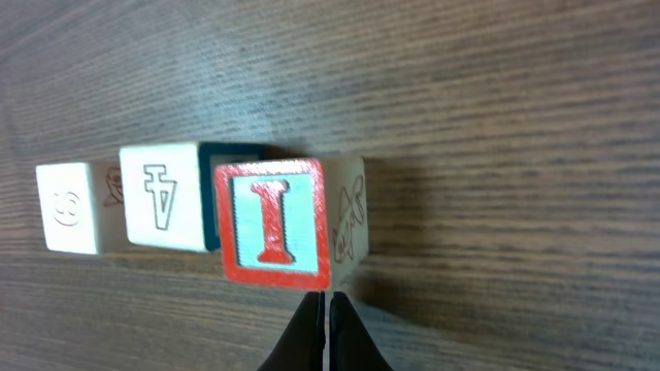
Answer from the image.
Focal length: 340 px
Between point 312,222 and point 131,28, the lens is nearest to point 312,222.
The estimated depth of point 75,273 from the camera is sixteen centimetres.
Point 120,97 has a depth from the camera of fourteen centimetres.
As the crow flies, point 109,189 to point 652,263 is fifteen centimetres.
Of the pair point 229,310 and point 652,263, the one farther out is point 229,310.
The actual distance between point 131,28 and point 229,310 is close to twelve centimetres.
